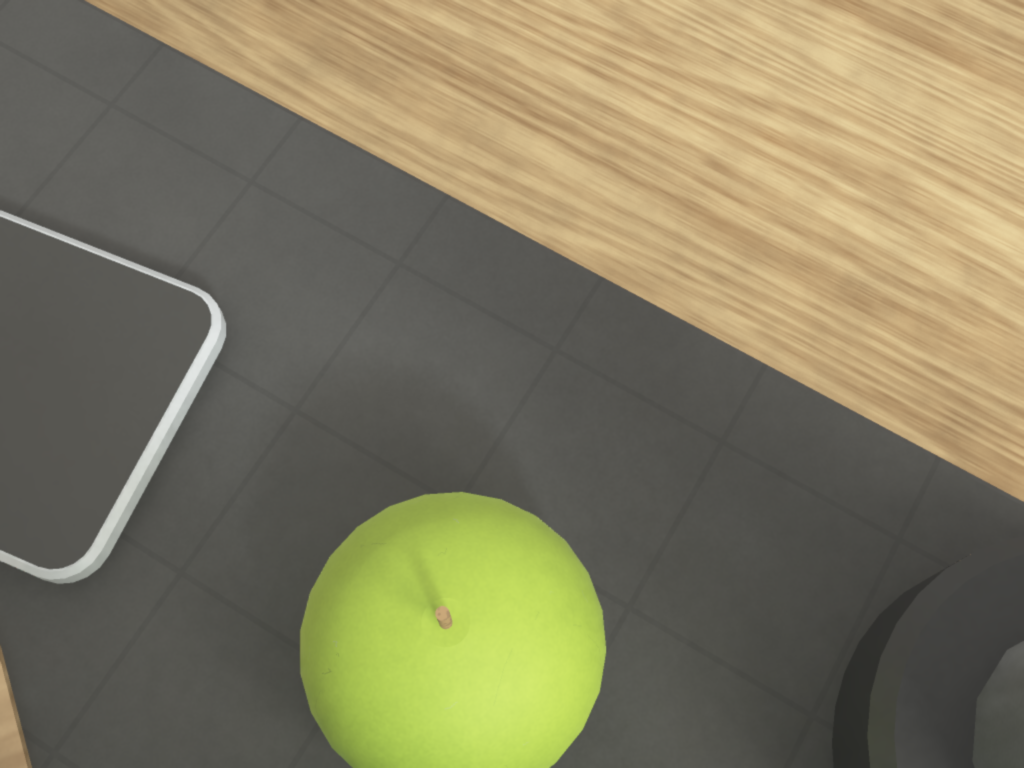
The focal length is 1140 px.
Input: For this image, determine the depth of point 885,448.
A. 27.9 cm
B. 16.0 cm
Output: A. 27.9 cm
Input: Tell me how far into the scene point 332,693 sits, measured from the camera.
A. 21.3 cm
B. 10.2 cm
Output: A. 21.3 cm
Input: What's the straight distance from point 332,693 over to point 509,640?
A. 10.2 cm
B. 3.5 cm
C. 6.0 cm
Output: B. 3.5 cm
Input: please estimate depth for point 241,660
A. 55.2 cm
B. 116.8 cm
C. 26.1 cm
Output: C. 26.1 cm
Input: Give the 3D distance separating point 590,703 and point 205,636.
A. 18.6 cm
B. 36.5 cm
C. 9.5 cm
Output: C. 9.5 cm
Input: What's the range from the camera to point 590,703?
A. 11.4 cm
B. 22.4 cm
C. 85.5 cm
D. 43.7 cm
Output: B. 22.4 cm
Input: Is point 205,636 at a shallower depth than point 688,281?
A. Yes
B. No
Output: A. Yes
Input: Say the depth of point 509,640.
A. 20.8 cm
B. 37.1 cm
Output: A. 20.8 cm
